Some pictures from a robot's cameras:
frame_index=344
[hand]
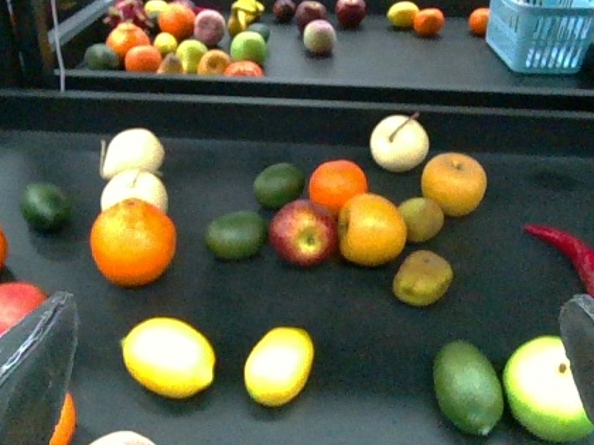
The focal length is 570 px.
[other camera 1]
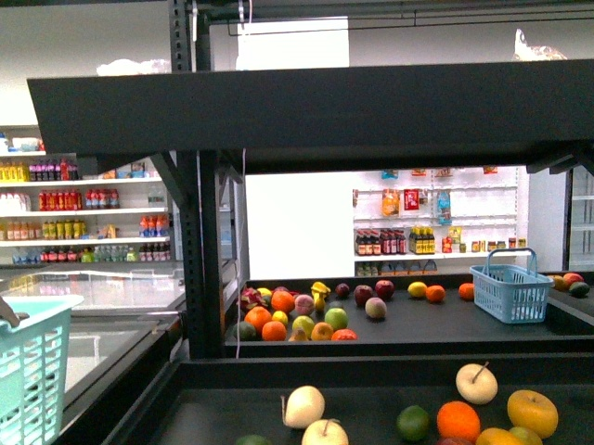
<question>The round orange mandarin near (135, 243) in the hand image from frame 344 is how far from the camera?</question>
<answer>~61.7 centimeters.</answer>
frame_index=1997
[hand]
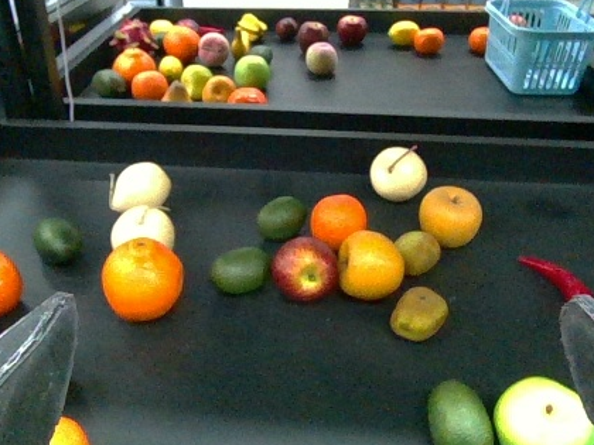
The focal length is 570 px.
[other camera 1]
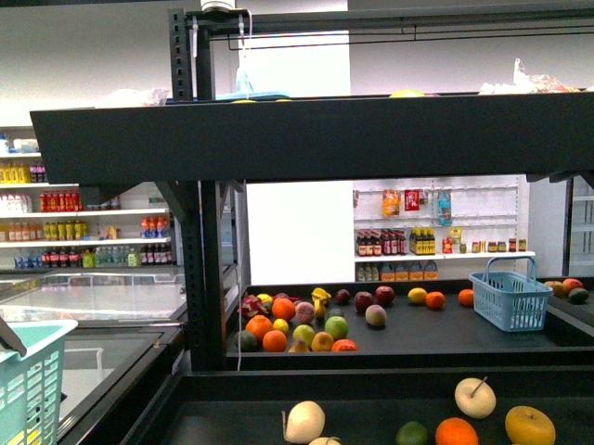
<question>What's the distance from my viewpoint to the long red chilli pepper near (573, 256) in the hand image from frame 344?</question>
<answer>~71.5 centimeters.</answer>
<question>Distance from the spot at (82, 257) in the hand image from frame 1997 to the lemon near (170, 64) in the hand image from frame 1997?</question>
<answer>~77.5 centimeters.</answer>
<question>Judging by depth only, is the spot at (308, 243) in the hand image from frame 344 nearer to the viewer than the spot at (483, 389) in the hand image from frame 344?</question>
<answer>No.</answer>
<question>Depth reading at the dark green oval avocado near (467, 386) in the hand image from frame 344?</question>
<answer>~50.4 centimeters.</answer>
